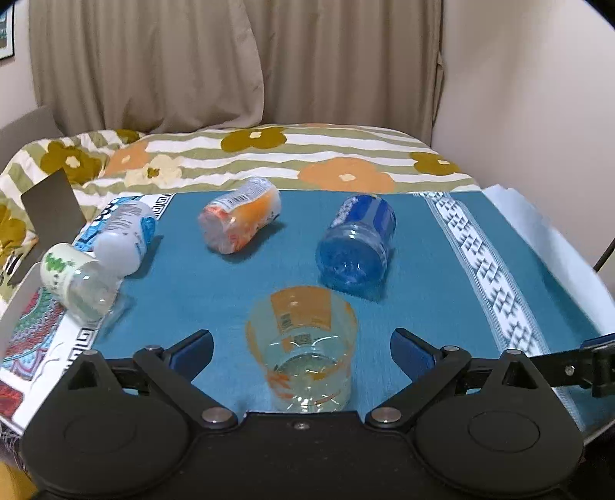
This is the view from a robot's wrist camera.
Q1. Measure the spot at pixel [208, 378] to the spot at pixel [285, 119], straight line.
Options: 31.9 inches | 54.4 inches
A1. 54.4 inches

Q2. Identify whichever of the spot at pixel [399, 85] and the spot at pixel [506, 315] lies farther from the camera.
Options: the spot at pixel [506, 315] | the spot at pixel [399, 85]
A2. the spot at pixel [399, 85]

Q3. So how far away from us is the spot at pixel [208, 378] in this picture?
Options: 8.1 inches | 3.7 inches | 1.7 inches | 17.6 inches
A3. 8.1 inches

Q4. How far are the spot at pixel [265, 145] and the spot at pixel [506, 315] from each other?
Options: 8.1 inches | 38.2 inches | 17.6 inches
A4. 38.2 inches

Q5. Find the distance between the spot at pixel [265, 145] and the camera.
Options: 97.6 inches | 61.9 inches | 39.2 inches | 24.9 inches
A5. 39.2 inches

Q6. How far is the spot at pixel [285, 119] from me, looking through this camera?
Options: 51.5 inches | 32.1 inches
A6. 51.5 inches

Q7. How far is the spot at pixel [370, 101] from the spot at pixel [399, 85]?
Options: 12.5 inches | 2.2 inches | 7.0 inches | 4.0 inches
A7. 7.0 inches

